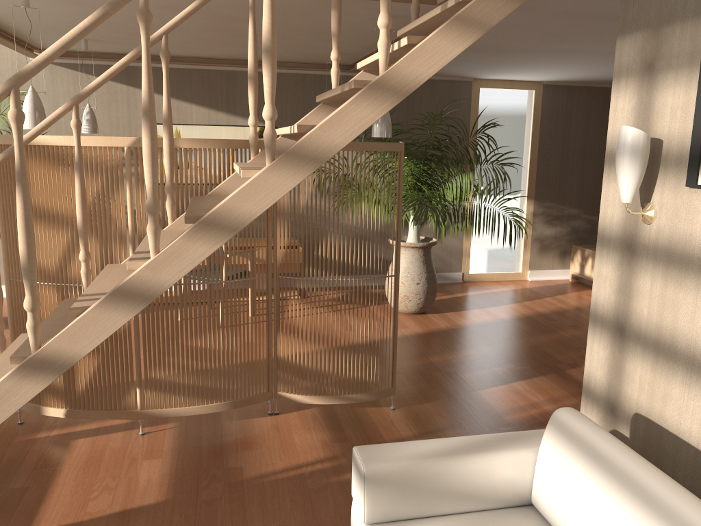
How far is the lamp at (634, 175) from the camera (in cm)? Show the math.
Edge pixels: (634, 127), (642, 221)
Physical span ≈ 34.1 cm
Span in the image = sqrt((642 - 634)^2 + (221 - 127)^2) = 94 px
Focal length ≈ 610 px
Depth = focal length * physical span / span in the image = 610 * 34.1 / 94 = 221.3 cm
